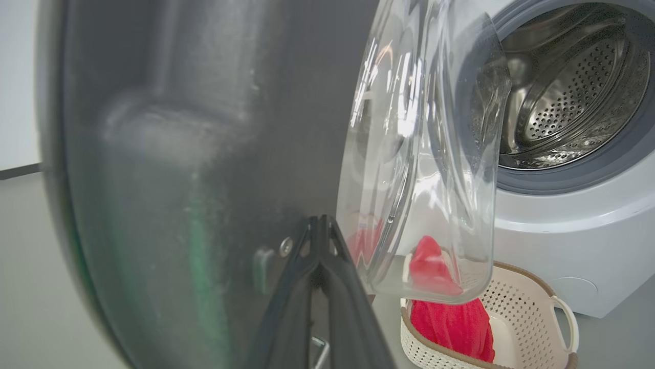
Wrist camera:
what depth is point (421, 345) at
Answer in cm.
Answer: ~40 cm
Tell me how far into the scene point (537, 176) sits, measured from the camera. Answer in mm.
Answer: ~443 mm
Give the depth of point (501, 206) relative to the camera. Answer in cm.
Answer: ~48 cm
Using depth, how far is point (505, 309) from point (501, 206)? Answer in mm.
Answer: ~242 mm
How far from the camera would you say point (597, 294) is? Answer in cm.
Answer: ~48 cm
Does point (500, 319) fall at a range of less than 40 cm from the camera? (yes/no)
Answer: no
